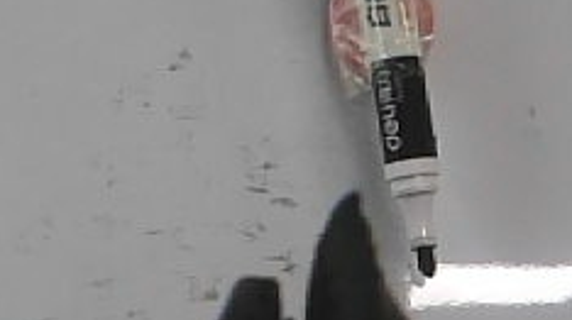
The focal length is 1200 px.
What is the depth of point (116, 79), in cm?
34.5
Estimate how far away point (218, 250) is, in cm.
33.4
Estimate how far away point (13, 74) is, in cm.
34.6
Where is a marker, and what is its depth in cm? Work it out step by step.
Pixel: (380, 1)
Edges: (330, 29), (430, 25)
Size in pixels = sqrt((430 - 330)^2 + (29 - 25)^2) = 100 px
Real size: about 2.8 cm
Distance = focal length * real size / size in pixels = 1200 * 2.8 / 100 = 33.6 cm
